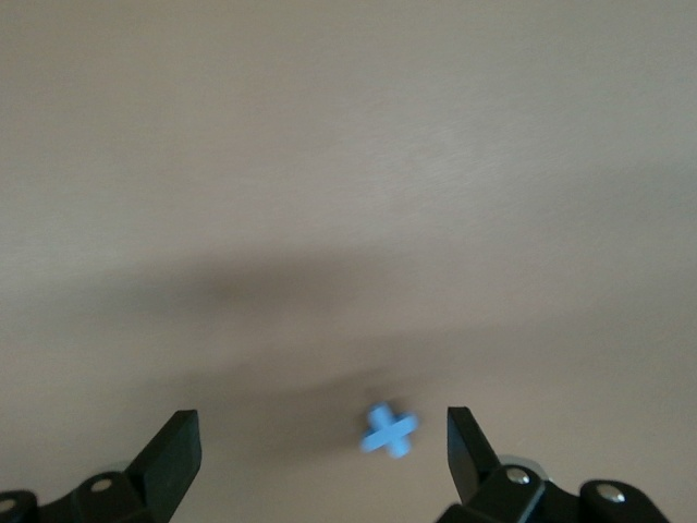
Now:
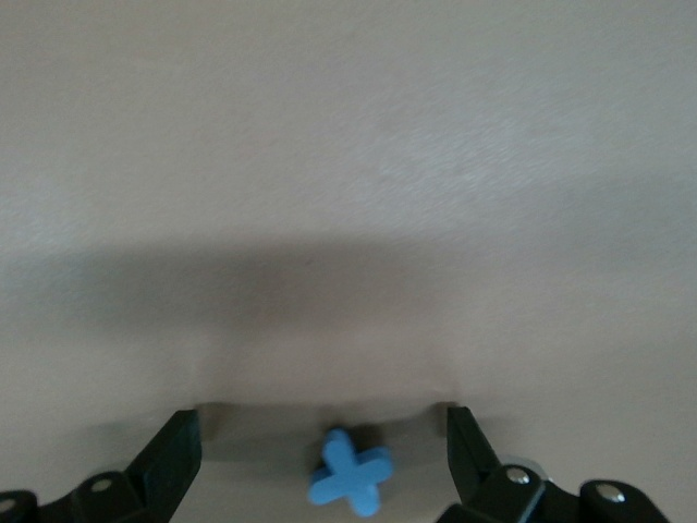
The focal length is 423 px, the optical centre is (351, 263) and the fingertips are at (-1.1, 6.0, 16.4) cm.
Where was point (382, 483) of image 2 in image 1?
[412, 433]
